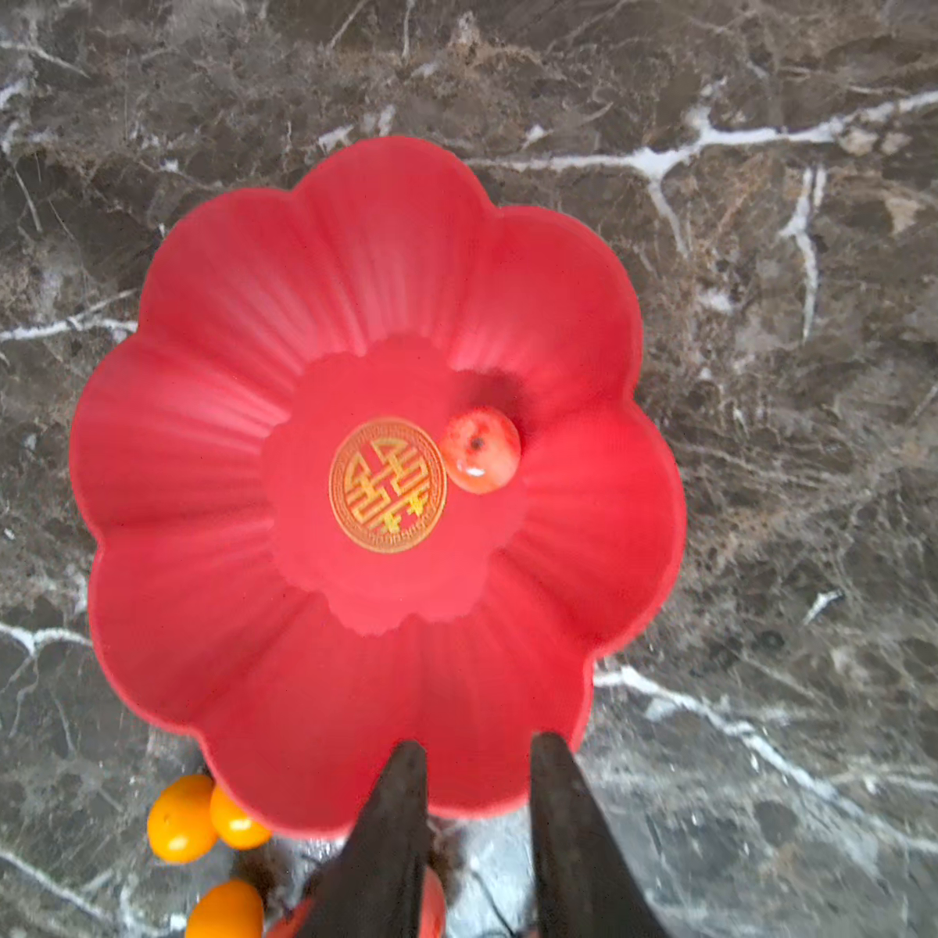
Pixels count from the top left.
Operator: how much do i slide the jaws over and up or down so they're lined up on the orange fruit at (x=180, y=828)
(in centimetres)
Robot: left: 13 centimeters; down: 15 centimeters
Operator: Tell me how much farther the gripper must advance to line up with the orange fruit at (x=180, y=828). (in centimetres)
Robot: 8 centimeters
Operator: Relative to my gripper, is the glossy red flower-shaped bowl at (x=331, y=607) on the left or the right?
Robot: left
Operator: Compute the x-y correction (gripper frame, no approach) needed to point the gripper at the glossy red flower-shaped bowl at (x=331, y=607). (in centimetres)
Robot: left: 7 centimeters; down: 8 centimeters
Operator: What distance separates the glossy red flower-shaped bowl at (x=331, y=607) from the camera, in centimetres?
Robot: 26 centimeters
